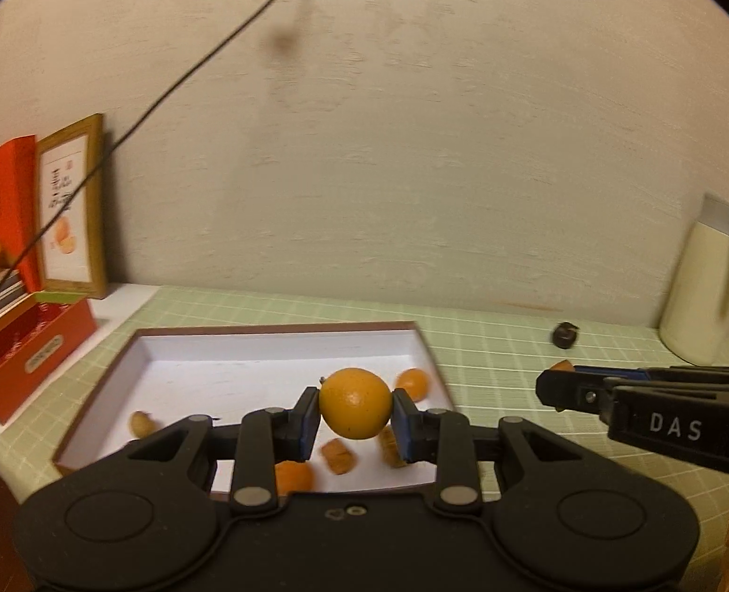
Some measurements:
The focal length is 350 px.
Seen from the camera, of the round orange fruit located at (x=355, y=403) and the white shallow box located at (x=187, y=356) the further one is the white shallow box.
Seen from the camera, of pixel (x=374, y=569) and pixel (x=253, y=389) the further one is pixel (x=253, y=389).
Seen from the camera, of pixel (x=156, y=385) and pixel (x=594, y=222) the further one is pixel (x=594, y=222).
Seen from the camera, of pixel (x=467, y=476) and pixel (x=104, y=102) the further one is pixel (x=104, y=102).
